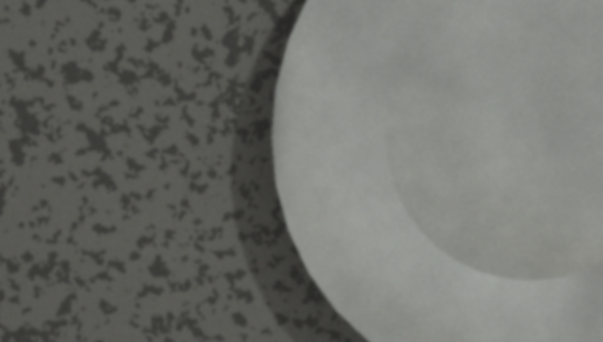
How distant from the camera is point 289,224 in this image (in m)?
0.37

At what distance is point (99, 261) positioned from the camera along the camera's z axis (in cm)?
37.7

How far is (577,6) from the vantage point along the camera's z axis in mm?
375

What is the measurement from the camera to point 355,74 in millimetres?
364

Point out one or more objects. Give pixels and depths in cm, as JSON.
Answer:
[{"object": "plate", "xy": [546, 120], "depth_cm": 38.2}]

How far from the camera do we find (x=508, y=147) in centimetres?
38.2

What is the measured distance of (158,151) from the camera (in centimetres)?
37.2

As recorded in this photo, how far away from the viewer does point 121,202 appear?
0.37 metres
